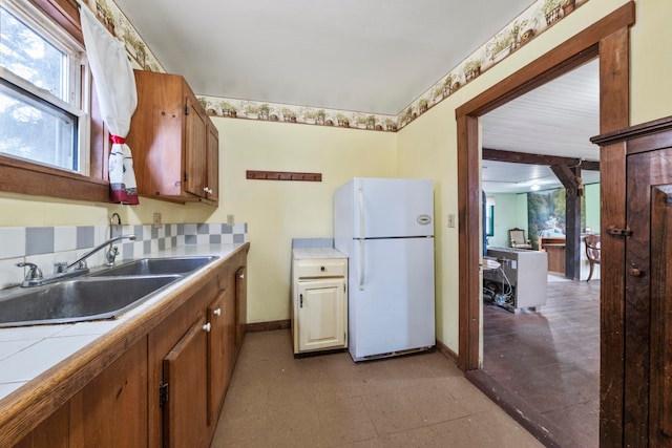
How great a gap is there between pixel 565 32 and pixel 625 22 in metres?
0.28

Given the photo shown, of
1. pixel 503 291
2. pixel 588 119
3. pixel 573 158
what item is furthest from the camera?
pixel 573 158

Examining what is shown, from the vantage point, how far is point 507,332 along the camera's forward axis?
2541 mm

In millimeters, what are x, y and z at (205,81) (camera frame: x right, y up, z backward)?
(-1150, 1256, -2195)

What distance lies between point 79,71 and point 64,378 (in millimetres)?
1585

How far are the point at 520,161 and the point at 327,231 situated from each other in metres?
3.05

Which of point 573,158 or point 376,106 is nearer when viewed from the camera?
point 376,106

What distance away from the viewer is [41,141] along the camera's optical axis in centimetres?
106

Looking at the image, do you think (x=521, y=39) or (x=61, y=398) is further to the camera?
(x=521, y=39)

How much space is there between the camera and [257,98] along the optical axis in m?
2.47

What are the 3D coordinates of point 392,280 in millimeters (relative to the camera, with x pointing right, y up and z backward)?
(450, -454, -1999)

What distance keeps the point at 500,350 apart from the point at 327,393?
1.57 metres

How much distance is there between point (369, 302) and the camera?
76.9 inches

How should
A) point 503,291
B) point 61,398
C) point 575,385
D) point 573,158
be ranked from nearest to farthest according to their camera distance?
1. point 61,398
2. point 575,385
3. point 503,291
4. point 573,158

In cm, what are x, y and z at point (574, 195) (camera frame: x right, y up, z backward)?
(410, 49, -429)

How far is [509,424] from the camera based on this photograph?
1.39m

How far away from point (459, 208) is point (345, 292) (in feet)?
3.66

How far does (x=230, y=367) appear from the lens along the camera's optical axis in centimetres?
169

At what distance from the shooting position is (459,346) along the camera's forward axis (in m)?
1.90

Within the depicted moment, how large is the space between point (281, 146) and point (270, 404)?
7.27ft

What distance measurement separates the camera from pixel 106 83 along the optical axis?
1.25 m

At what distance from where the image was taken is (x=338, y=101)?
2.55 metres

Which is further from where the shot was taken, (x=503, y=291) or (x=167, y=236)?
(x=503, y=291)
